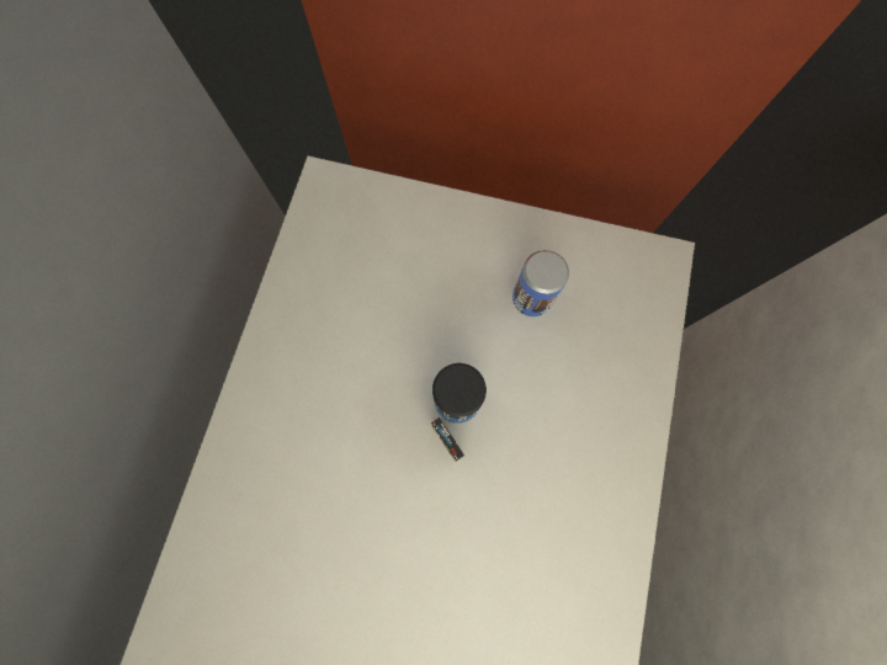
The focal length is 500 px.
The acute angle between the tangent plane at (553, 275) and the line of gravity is 90°.
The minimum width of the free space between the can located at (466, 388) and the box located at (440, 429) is 0.7 centimetres.
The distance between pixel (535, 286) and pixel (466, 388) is 17.3 centimetres.
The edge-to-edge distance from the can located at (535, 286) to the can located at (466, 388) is 13.8 centimetres.
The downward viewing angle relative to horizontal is 75°.
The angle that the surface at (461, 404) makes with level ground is 0°.
